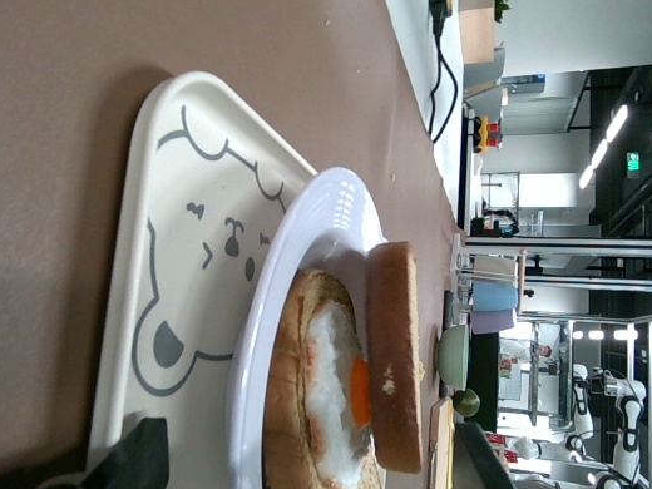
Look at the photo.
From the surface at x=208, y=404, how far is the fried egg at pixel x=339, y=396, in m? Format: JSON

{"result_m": 0.054}

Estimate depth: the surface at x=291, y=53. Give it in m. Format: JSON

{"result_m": 0.273}

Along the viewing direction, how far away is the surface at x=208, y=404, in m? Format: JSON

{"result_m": 0.195}

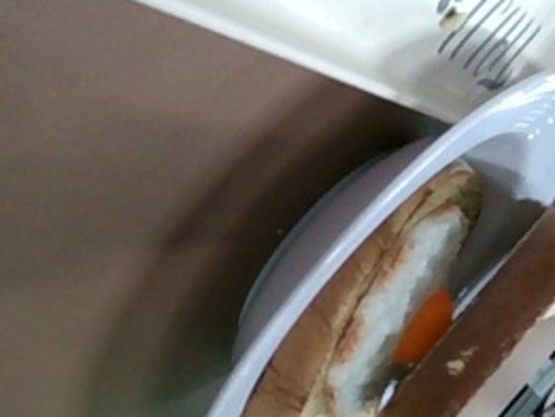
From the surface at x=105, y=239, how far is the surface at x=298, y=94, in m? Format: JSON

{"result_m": 0.068}

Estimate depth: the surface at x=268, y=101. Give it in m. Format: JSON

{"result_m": 0.220}

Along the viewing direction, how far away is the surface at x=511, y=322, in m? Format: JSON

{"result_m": 0.292}

